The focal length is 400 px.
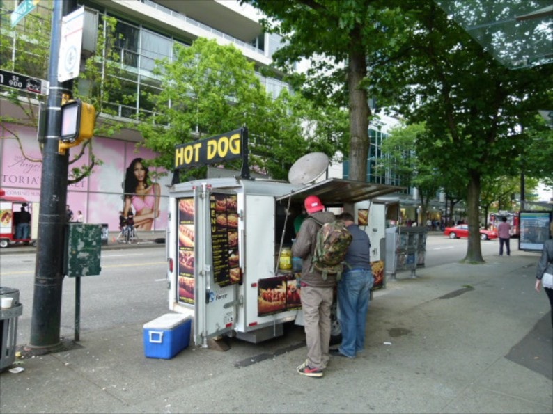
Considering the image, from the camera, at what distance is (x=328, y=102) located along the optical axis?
504 inches

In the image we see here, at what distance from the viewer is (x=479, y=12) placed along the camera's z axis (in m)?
6.07

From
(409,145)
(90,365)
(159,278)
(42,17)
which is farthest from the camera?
(409,145)

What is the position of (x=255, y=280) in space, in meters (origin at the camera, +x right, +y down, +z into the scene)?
(-0.25, 0.91, 4.97)

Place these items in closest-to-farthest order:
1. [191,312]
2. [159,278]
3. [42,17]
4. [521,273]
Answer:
1. [191,312]
2. [159,278]
3. [521,273]
4. [42,17]

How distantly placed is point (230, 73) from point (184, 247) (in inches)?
662

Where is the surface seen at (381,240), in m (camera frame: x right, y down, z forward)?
(2.04, 0.65, 7.86)

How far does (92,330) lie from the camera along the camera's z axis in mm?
5840

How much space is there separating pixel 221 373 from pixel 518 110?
44.9 feet

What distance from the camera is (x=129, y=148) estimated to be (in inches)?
982

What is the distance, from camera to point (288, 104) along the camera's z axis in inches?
935

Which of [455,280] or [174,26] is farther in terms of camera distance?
[174,26]

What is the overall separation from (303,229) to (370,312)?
340cm

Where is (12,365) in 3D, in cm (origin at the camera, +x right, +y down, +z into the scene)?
(-283, 171, 434)

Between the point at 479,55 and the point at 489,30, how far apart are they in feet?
25.4

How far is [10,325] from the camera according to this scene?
4.16 metres

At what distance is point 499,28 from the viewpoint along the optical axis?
581 centimetres

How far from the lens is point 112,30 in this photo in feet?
53.1

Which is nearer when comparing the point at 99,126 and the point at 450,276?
the point at 450,276

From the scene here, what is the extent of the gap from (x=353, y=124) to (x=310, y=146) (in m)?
15.3

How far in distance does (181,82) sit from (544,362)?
18.5m

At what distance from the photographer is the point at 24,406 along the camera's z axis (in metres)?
3.51
